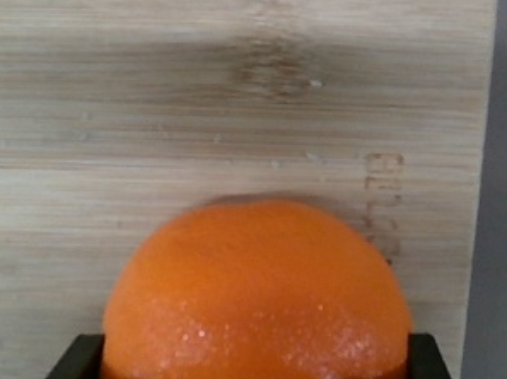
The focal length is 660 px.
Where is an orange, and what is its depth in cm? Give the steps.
Location: (258, 318)
Edges: (104, 356), (405, 356)
Size in the image = 405 - 104 = 301 px
Real size ≈ 6.3 cm
Depth = focal length * real size / size in the image = 660 * 6.3 / 301 = 13.8 cm
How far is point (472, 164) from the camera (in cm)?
17.5
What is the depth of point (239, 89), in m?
0.17
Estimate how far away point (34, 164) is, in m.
0.17
